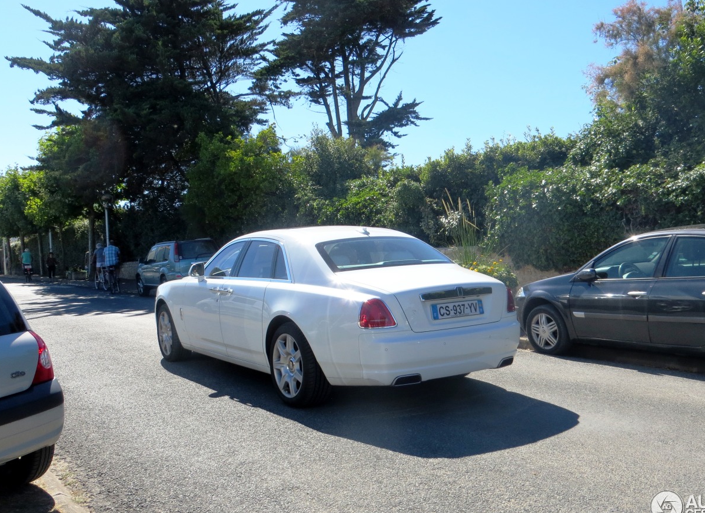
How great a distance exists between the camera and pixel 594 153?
49.2 feet

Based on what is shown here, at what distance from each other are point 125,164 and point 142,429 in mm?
24295

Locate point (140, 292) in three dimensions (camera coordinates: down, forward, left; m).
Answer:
(1.20, 22.73, 7.01)

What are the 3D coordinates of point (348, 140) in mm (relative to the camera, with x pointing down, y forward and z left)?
(-4098, 24192, 155)

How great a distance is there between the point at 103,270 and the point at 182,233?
4.68 m

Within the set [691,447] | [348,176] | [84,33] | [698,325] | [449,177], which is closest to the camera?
[691,447]

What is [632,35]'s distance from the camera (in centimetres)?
3250

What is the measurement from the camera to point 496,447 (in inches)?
186

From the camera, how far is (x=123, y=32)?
2684cm

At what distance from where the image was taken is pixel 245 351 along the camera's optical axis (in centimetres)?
659

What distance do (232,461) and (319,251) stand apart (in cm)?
216

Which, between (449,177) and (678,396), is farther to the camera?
(449,177)

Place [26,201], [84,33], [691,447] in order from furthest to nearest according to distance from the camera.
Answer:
[26,201], [84,33], [691,447]

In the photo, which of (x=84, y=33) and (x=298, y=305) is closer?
(x=298, y=305)

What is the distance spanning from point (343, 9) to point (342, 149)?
1027 cm

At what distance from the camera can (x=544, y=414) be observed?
5519 millimetres

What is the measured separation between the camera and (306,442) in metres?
5.05

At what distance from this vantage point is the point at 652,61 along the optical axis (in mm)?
23564

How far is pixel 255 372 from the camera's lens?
7.74 meters

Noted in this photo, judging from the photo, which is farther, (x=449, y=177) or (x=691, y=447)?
(x=449, y=177)

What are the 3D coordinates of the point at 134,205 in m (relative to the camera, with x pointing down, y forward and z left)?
(-2.42, 32.27, 10.26)

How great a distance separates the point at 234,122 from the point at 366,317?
24051 mm

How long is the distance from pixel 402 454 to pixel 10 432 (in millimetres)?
2436
